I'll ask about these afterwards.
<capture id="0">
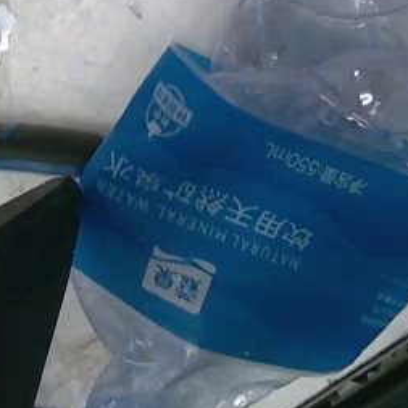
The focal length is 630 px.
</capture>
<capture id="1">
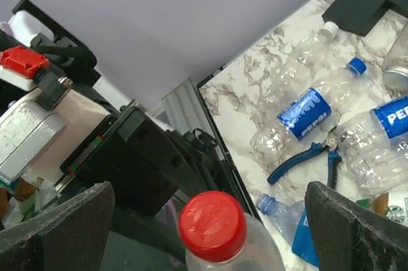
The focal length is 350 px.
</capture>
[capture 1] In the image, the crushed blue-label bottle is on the right.
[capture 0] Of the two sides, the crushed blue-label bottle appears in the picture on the right.
